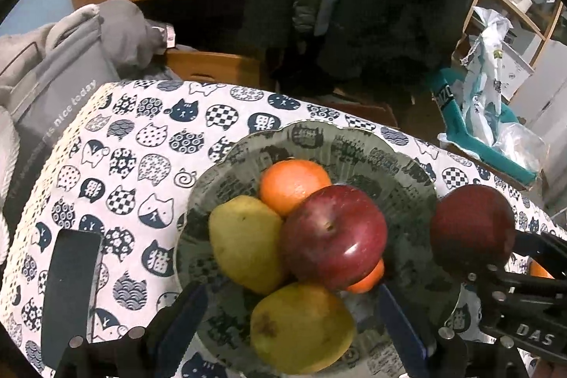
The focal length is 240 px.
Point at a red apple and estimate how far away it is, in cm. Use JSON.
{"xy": [332, 242], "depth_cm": 13.5}
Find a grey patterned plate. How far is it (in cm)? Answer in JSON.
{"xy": [356, 157], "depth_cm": 25.7}
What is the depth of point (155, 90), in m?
0.25
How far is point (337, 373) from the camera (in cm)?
17.7
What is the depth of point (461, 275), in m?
0.12
